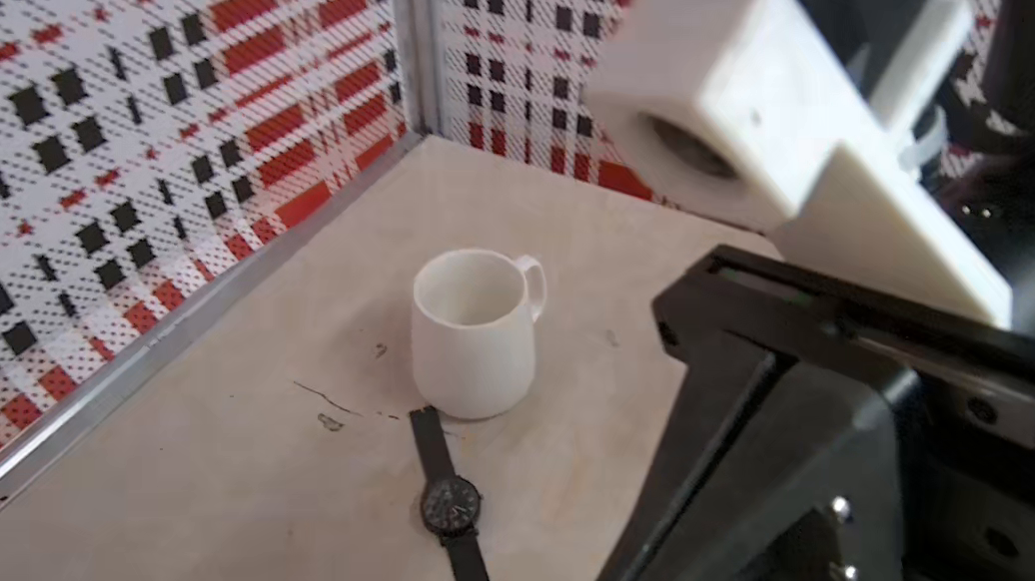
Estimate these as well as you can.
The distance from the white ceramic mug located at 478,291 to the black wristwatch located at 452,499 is 15 centimeters.
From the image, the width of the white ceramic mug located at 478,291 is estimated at 9 centimeters.
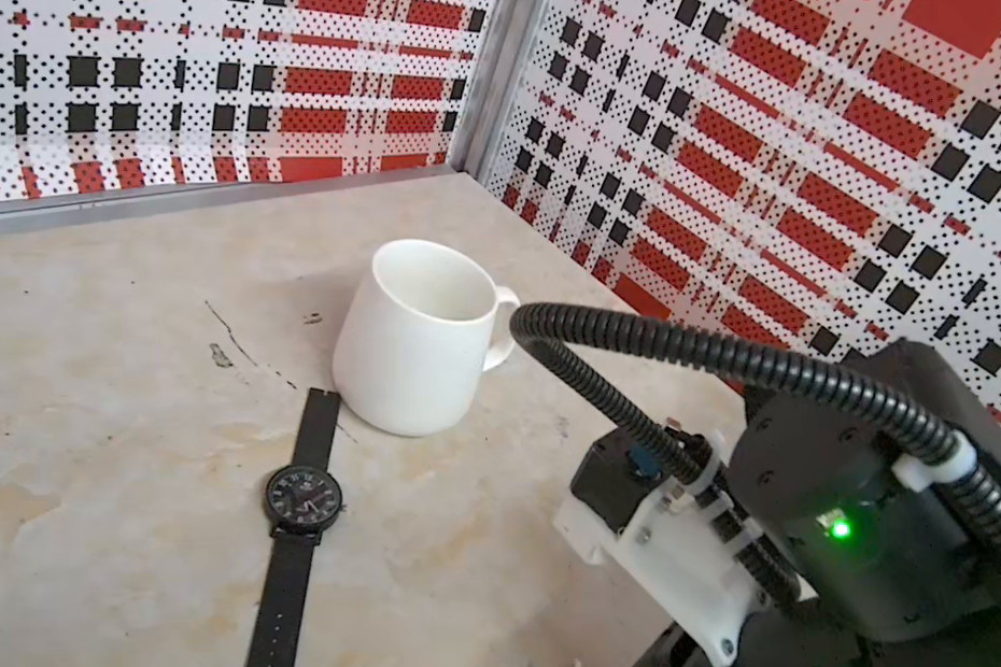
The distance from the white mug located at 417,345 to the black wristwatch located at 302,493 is 10 centimeters.
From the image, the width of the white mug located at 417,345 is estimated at 9 centimeters.
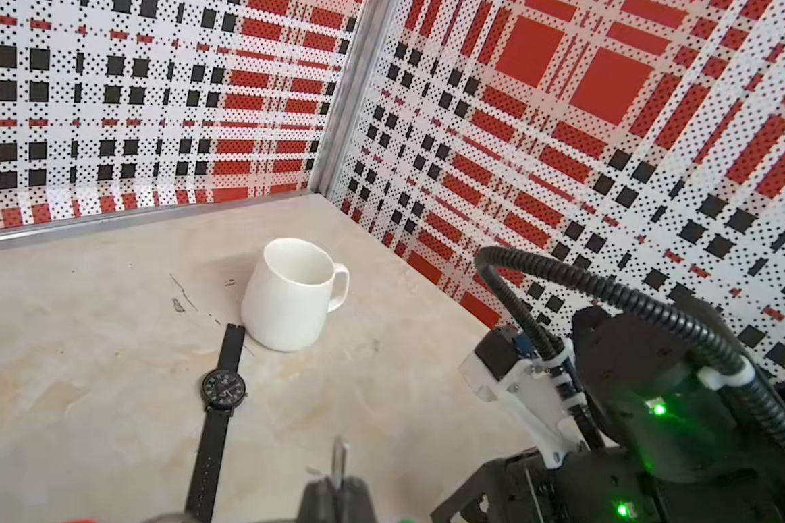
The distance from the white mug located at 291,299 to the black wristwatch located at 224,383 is 10 centimeters.
